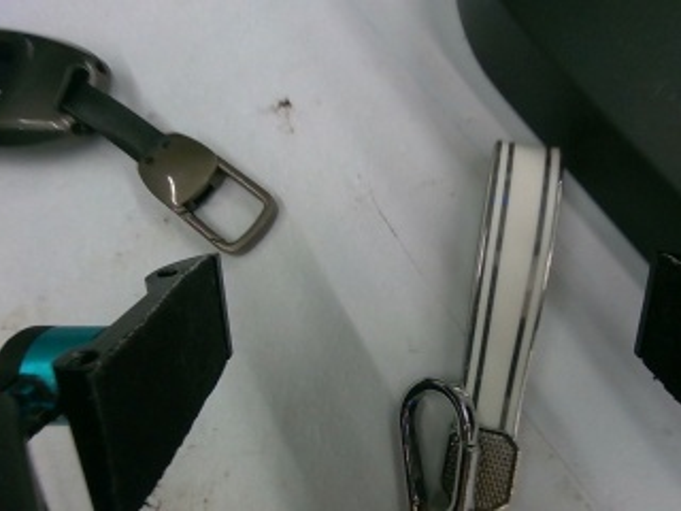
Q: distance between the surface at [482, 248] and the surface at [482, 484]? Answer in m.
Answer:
About 0.054 m, straight-line.
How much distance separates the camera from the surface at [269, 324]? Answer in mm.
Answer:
The camera is 130 mm from the surface at [269, 324].
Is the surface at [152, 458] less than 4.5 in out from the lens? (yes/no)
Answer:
Yes.
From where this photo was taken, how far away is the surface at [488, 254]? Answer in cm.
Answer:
About 10.8 cm from the camera.
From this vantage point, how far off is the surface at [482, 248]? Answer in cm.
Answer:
I'd estimate 10.9 cm.
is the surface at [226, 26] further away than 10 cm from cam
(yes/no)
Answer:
Yes.
